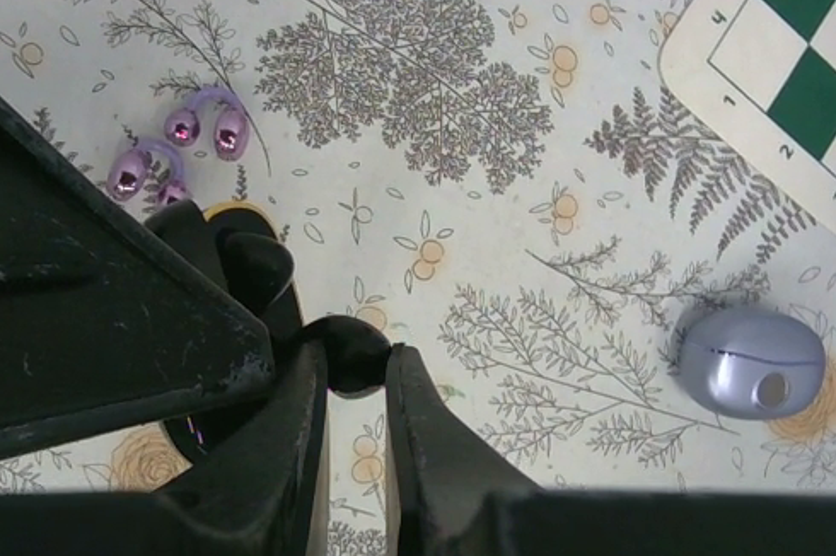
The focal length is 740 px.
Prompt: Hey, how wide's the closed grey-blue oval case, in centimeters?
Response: 6.1 centimeters

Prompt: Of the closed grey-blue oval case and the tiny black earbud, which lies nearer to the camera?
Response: the tiny black earbud

